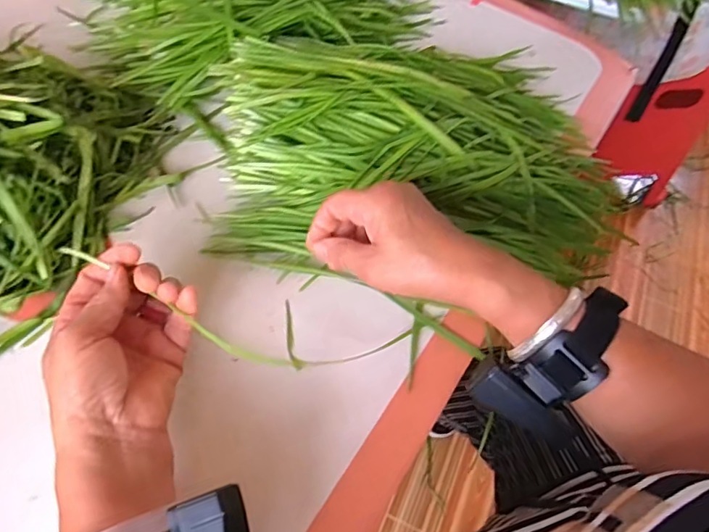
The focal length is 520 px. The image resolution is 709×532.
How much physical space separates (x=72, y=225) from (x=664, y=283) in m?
1.400

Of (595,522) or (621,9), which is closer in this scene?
(595,522)

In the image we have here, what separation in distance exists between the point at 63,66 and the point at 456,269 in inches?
15.34

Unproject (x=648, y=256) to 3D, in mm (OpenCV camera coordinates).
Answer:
(790, -24, 1386)

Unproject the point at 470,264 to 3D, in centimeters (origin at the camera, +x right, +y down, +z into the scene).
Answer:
(7.0, -0.1, 31.1)

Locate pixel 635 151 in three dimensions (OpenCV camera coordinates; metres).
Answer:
(0.775, -0.317, 1.423)

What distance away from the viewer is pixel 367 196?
1.088 ft

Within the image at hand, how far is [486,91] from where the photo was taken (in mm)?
514

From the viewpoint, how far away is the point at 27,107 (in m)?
0.379

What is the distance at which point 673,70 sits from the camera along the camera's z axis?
3.695 ft

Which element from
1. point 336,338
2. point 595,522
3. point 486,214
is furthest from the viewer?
point 486,214

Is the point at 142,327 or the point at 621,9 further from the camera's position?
the point at 621,9

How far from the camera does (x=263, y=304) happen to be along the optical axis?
1.330 feet

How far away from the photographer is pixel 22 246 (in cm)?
36.3

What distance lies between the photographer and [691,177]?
1.530 metres

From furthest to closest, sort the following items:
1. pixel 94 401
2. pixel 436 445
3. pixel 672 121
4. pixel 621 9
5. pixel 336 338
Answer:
pixel 672 121 > pixel 436 445 > pixel 621 9 > pixel 336 338 > pixel 94 401

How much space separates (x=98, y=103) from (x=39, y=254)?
15.5cm

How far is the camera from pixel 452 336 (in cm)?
40.3

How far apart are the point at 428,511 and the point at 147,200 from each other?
32.30 inches

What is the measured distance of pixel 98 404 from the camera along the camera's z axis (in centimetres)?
28.5

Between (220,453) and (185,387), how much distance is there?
0.171ft

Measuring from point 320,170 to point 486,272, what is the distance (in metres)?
0.182

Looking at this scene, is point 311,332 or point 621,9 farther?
point 621,9
